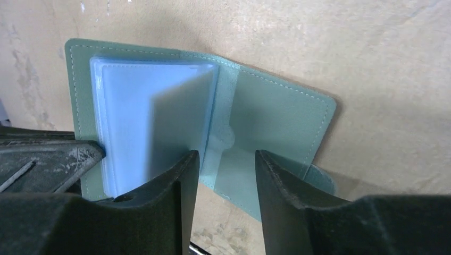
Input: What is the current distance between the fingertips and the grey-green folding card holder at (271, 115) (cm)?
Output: 3.8 cm
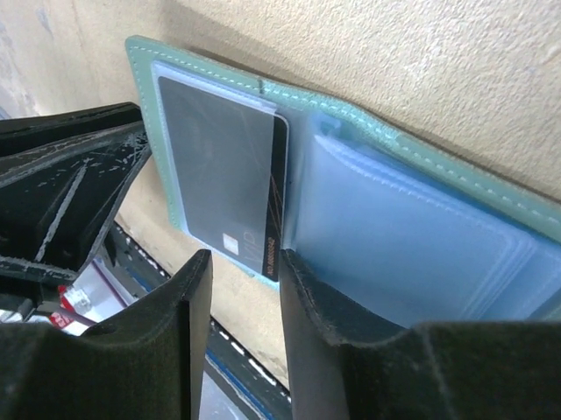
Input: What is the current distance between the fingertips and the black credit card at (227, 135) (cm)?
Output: 4.8 cm
